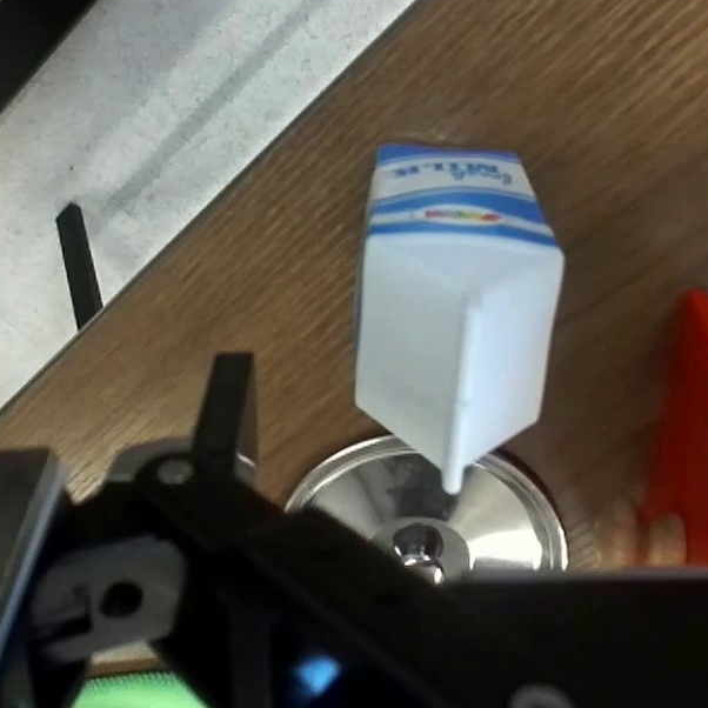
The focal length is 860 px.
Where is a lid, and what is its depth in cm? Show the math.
Position in the image: (486, 529)
Edges: (297, 488), (563, 536)
Size in pixels = sqrt((563 - 297)^2 + (536 - 488)^2) = 270 px
Physical size: about 9.1 cm
Depth = focal length * physical size / size in pixels = 860 * 9.1 / 270 = 29.0 cm
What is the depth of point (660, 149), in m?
0.237
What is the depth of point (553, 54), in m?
0.230
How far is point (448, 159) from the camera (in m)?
0.222
